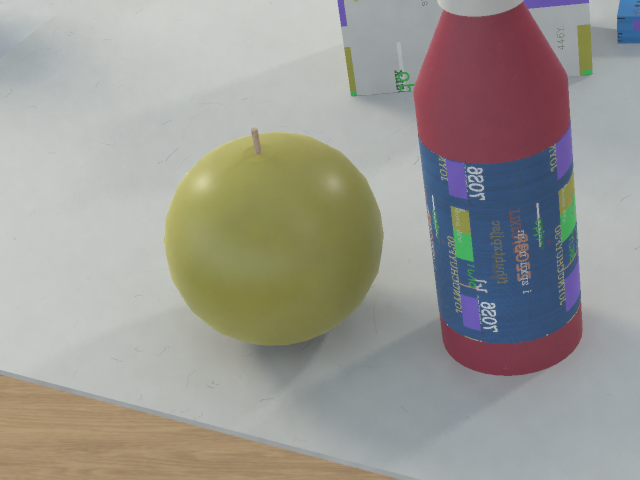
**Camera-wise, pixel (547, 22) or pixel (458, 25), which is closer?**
Pixel (458, 25).

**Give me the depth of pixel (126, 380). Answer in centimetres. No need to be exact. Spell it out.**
Sixty-five centimetres.

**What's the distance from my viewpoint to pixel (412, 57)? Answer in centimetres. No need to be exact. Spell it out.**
Seventy-nine centimetres.

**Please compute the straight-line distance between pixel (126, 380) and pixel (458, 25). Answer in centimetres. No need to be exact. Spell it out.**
Twenty centimetres.

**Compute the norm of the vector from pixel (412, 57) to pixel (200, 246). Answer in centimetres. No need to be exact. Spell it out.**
Twenty-two centimetres.

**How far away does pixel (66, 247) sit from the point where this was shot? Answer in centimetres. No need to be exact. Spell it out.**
Seventy-three centimetres.

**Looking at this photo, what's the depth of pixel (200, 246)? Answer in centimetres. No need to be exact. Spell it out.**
Sixty-one centimetres.

